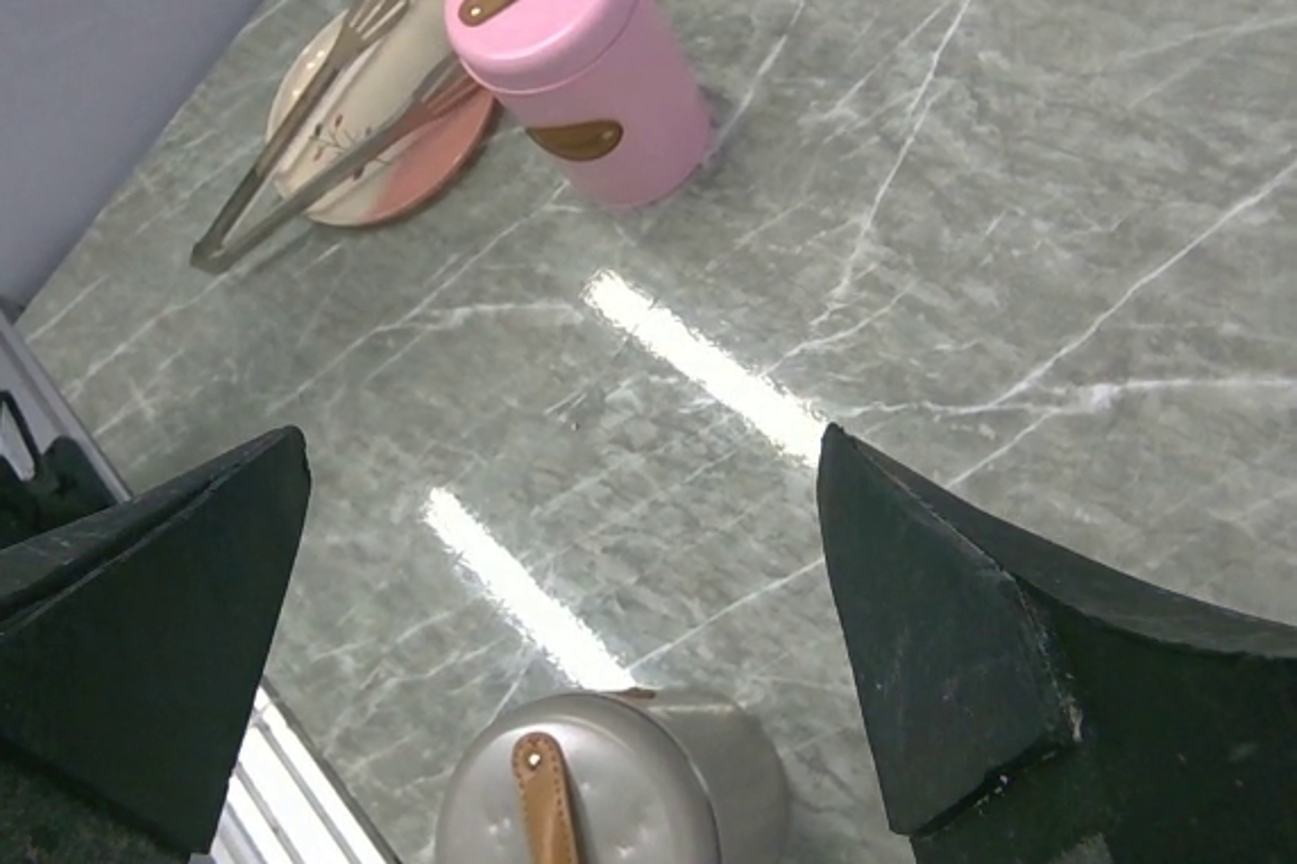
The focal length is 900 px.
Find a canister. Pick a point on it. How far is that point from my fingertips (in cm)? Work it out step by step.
Where the fingertips would meet: at (556, 450), depth ≈ 14.9 cm
Canister: at (558, 26), depth ≈ 43.8 cm
Ahead = object depth − fingertip depth = 43.8 − 14.9 = 28.9 cm
Right of the fingertips ≈ -0.9 cm
Down from the fingertips ≈ -17.2 cm
Straight-line distance = √(ahead² + right² + down²) = √(28.9² + (-0.9)² + (-17.2)²) = 33.6 cm
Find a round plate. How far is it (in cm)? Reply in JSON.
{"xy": [413, 173], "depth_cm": 65.2}
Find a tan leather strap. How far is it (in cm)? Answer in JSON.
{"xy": [538, 763], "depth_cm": 32.6}
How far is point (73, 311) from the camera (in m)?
0.770
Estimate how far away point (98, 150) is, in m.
0.806
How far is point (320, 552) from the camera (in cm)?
59.1
